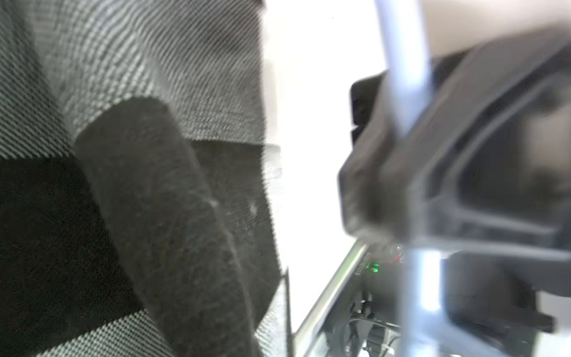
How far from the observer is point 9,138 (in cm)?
7.2

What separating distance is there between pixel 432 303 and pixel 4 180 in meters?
0.123

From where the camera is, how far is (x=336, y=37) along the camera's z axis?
354 mm

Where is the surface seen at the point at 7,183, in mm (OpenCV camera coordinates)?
(-81, 1, 72)

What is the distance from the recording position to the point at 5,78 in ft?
0.232

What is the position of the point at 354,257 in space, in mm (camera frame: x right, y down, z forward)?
(79, 91, 366)

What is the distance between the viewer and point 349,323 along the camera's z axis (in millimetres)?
324

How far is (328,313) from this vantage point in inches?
12.16

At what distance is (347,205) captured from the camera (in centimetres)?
7.3

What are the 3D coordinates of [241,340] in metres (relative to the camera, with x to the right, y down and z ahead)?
(-0.012, 0.040, 0.073)

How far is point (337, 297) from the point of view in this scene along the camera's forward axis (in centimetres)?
32.4

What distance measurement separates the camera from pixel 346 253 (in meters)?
0.351

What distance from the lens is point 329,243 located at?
322 mm
